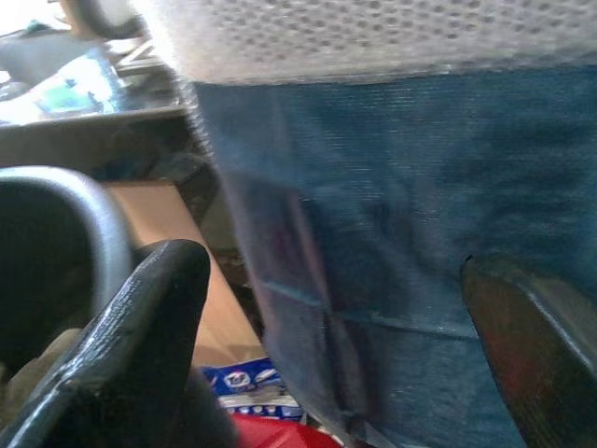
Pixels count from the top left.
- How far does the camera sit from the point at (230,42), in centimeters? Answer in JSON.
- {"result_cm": 19.7}
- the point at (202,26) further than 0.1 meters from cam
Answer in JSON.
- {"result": true}
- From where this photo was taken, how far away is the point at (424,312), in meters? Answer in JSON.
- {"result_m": 0.273}
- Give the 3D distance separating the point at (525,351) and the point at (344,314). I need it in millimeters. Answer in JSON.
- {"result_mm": 255}
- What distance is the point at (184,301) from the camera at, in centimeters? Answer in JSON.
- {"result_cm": 7.9}
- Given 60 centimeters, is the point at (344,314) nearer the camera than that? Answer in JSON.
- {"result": true}
